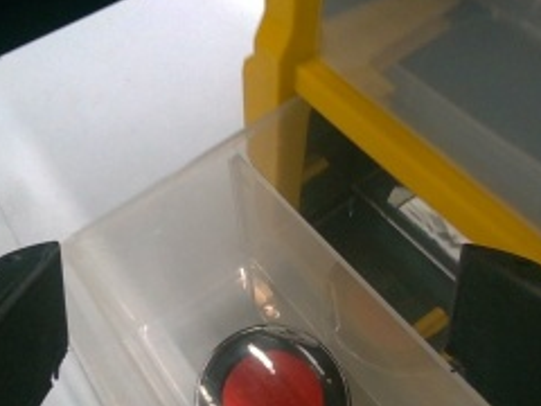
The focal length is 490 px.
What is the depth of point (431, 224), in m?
0.23
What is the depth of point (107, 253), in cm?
17.4
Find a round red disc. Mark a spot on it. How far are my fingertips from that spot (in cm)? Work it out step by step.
Where the fingertips would meet: pixel (249, 274), depth ≈ 11.2 cm
Round red disc: pixel (273, 398), depth ≈ 19.0 cm
Forward = object depth - fingertip depth = 19.0 - 11.2 = 7.8 cm
Right of the fingertips ≈ 1.6 cm
Down from the fingertips ≈ 5.3 cm
Distance = √(forward² + right² + down²) = √(7.8² + 1.6² + 5.3²) = 9.6 cm
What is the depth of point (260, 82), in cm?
17.1
